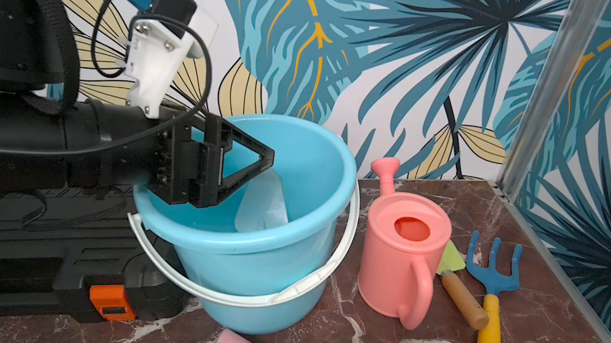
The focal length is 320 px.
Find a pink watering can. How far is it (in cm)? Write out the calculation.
Position in the image: (414, 255)
Endpoints: (365, 239), (444, 248)
Size in pixels = sqrt((444 - 365)^2 + (248 - 239)^2) = 80 px
Physical size ≈ 8.6 cm
Depth = focal length * physical size / size in pixels = 320 * 8.6 / 80 = 34.4 cm
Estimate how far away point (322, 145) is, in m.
0.39
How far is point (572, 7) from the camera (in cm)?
49.8
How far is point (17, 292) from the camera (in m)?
0.39
